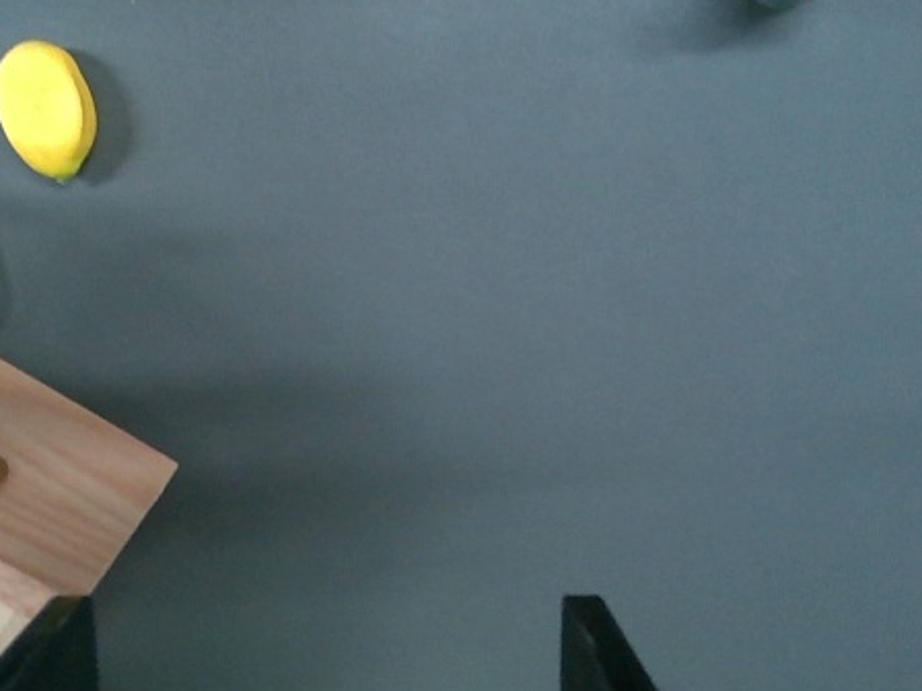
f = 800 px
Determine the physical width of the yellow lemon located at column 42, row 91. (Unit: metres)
About 0.060 m.
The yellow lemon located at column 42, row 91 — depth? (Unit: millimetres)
About 495 mm.
